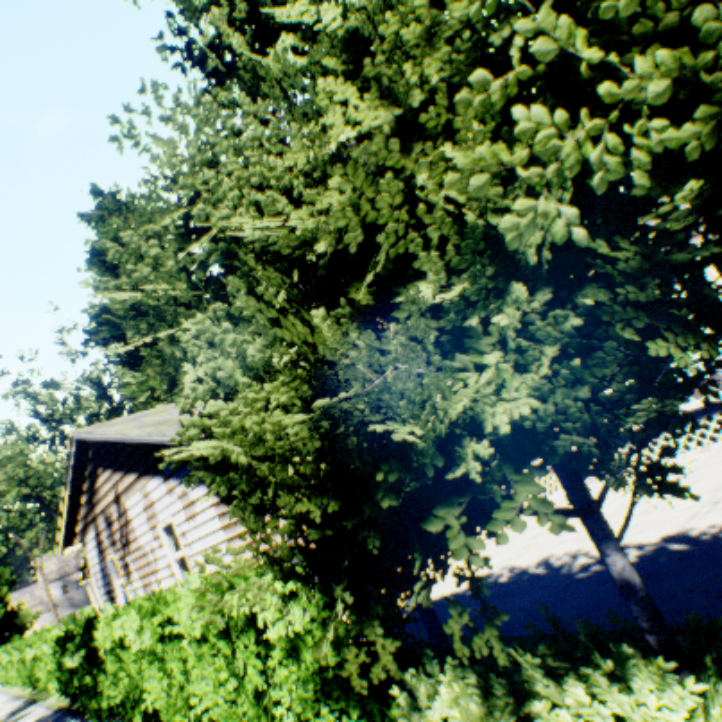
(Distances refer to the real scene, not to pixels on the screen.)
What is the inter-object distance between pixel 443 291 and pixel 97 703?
45.9 feet

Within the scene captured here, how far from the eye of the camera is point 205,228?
5.54 m

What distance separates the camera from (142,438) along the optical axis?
35.6 ft

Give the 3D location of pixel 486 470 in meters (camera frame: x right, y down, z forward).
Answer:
(0.70, 0.63, 3.41)

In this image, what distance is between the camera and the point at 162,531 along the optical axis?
493 inches

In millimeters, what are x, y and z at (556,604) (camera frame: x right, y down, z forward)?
(2679, 3424, 8460)

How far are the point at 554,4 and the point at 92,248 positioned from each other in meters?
25.5

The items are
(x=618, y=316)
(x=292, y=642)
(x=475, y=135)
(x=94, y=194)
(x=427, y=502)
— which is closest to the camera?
(x=618, y=316)

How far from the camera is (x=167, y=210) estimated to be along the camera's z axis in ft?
17.3

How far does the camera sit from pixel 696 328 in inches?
91.8

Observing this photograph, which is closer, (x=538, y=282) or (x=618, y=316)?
(x=618, y=316)

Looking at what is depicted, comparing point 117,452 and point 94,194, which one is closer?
point 117,452

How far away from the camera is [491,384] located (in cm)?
336

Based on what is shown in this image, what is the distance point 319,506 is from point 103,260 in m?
24.0

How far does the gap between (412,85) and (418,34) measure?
338mm

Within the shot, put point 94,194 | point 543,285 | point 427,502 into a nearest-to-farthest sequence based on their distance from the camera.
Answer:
1. point 543,285
2. point 427,502
3. point 94,194

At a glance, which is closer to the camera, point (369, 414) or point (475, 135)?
point (475, 135)

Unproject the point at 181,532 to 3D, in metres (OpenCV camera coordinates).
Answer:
(-3.82, 3.62, 11.70)

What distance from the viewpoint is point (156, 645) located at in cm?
927

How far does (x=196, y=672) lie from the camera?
7.75 metres

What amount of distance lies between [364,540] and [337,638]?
1775 mm

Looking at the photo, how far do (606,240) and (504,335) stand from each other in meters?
0.70

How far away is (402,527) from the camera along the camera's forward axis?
163 inches
